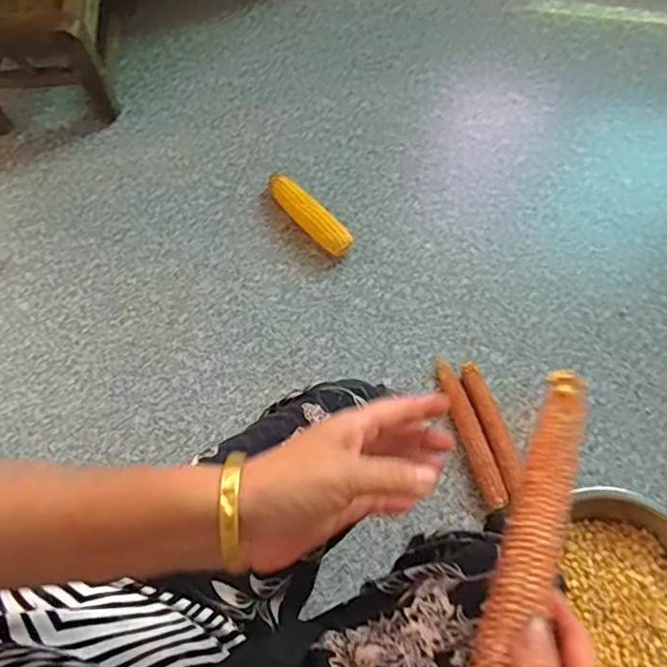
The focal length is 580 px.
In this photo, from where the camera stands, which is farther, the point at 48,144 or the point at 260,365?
the point at 48,144

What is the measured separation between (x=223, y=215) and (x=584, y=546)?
2.575 feet

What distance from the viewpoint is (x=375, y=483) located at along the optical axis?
0.291 metres

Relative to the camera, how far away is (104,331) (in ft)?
3.129

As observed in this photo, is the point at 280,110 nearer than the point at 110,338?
No

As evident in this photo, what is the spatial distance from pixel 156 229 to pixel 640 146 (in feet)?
2.975

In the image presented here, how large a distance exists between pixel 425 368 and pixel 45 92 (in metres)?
0.891

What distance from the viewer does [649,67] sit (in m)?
1.181

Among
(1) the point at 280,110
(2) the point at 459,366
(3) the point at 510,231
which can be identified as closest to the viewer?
(2) the point at 459,366

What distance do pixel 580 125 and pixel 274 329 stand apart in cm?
70.7

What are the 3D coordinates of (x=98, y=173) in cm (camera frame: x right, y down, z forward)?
(-43.3, -29.5, 106.9)

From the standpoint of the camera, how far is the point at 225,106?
1136 millimetres

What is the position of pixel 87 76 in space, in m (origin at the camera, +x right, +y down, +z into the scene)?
(-0.429, -0.447, 1.012)

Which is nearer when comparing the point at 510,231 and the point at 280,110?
the point at 510,231

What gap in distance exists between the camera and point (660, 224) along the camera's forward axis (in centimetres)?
102.9

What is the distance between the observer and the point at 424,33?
3.958 ft

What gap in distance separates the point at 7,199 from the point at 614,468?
1.116 m

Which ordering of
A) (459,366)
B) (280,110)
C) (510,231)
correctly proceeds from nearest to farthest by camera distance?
(459,366) < (510,231) < (280,110)

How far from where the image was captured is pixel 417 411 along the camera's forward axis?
0.346m

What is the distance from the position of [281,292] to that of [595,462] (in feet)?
1.841

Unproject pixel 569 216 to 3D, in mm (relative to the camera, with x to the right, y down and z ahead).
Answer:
(418, -208, 1034)

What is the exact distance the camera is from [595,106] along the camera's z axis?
113.4 centimetres

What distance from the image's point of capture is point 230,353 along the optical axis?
0.940 metres
